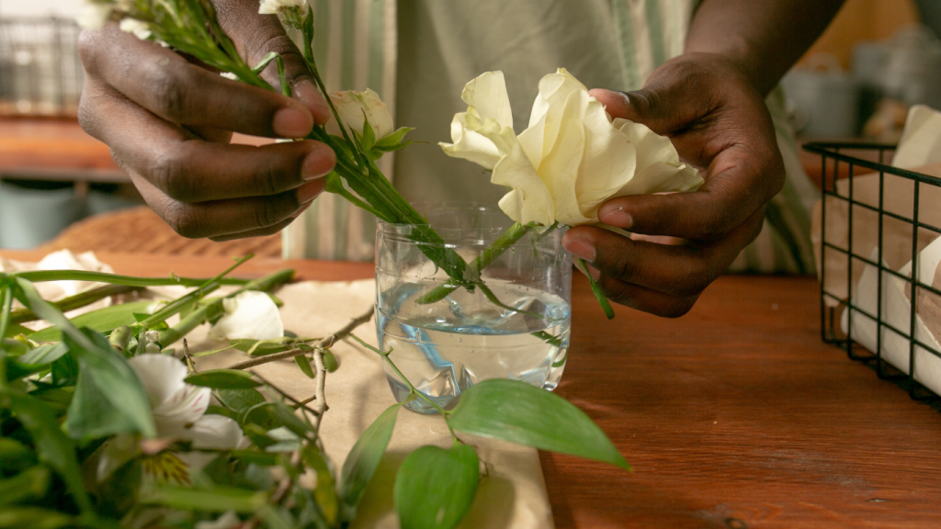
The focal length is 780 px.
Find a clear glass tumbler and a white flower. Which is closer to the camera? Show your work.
Clear glass tumbler: at (471, 313), depth ~ 34.0 cm
White flower: at (562, 151), depth ~ 29.7 cm
Compare the depths: 29.7 < 34.0
Closer: white flower
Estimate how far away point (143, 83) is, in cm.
31.1
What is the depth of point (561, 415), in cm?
27.2
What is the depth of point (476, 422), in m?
0.278
